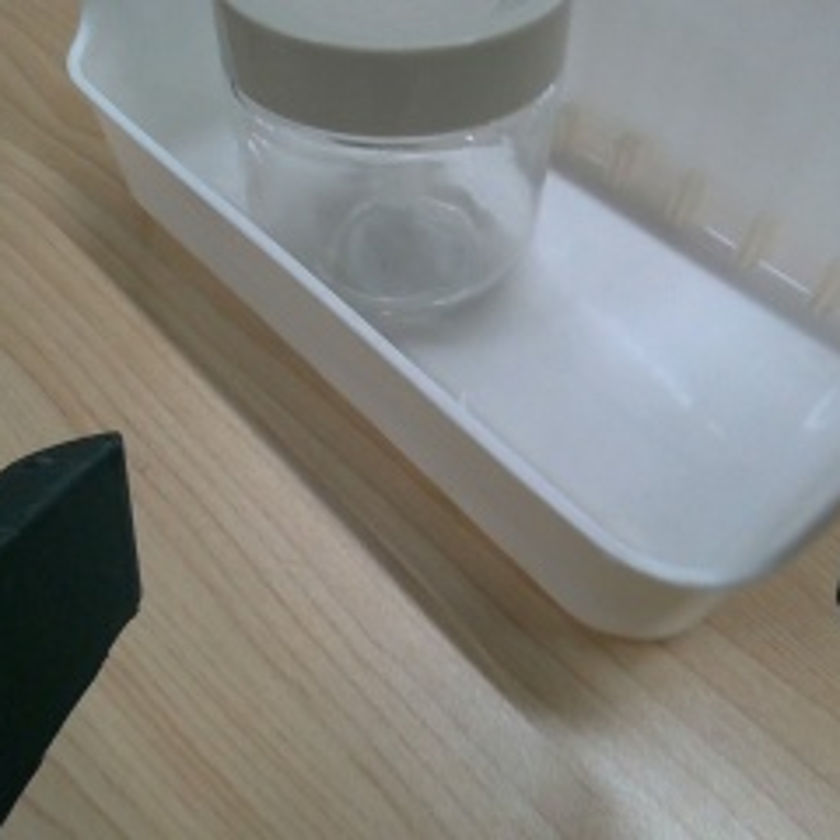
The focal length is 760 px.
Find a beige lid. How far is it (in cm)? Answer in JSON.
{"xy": [379, 68], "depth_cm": 14.1}
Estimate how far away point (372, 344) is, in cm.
15.0
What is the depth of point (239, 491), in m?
0.19
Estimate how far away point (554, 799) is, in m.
0.15
